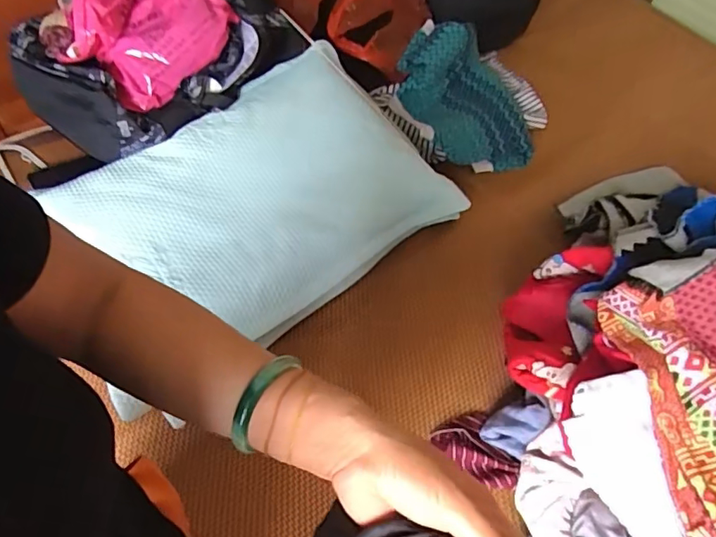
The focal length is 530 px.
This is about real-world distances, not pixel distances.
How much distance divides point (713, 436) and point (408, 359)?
0.437 metres

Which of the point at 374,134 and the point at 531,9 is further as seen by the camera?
the point at 531,9

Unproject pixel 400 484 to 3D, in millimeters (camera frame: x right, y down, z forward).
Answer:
(22, 122, 307)

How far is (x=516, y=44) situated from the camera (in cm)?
143.8

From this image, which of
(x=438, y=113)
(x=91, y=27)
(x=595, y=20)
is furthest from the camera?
(x=595, y=20)

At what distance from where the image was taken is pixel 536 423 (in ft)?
2.683

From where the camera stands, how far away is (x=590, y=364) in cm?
78.0

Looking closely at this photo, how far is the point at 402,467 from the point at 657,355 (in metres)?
0.507

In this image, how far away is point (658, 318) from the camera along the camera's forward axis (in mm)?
733

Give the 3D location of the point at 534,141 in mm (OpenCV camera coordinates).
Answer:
(391, -291, 1274)

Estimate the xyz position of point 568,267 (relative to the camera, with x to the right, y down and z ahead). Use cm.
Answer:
(33.8, -0.3, 93.1)

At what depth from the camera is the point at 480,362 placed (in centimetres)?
94.9

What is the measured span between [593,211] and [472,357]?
0.401 m

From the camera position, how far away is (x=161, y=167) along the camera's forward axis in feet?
2.938

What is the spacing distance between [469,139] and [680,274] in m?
0.546

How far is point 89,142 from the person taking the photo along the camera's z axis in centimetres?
93.3

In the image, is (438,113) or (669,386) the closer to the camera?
(669,386)

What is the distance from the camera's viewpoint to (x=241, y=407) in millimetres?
336

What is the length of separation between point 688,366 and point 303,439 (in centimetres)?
53.9

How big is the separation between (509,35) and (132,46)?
3.128ft

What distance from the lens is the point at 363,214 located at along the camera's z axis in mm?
927

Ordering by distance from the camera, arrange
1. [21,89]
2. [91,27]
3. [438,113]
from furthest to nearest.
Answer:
1. [438,113]
2. [21,89]
3. [91,27]

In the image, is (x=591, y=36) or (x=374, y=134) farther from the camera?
(x=591, y=36)
